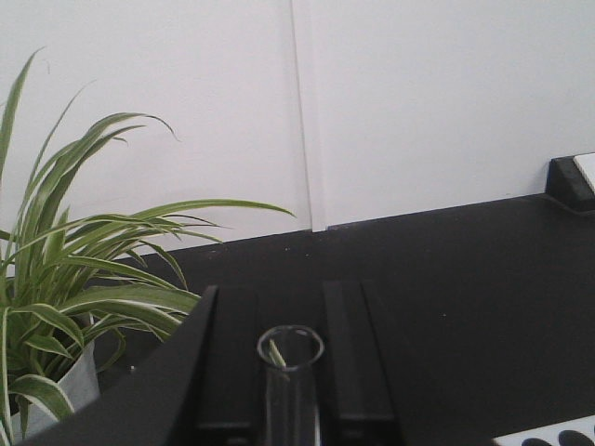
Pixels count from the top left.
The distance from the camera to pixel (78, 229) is 39 cm.
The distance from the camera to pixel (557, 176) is 83 cm.
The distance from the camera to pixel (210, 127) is 73 cm.
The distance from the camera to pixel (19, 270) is 37 cm.
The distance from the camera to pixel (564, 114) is 81 cm.
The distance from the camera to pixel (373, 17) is 70 cm.
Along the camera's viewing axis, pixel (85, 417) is 7 cm out.
